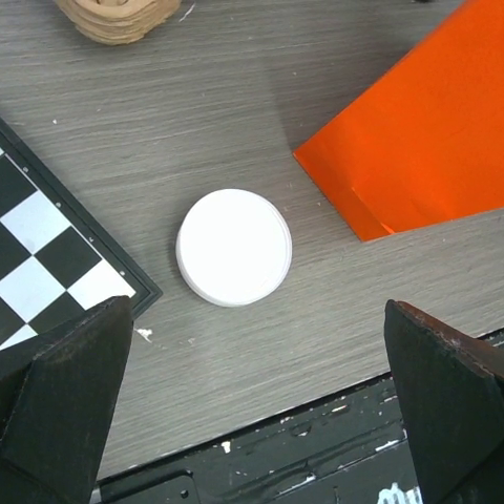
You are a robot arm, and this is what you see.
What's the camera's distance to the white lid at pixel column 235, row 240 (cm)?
36 centimetres
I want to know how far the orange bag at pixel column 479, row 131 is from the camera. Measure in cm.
26 centimetres
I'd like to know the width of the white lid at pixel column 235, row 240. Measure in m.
0.09 metres
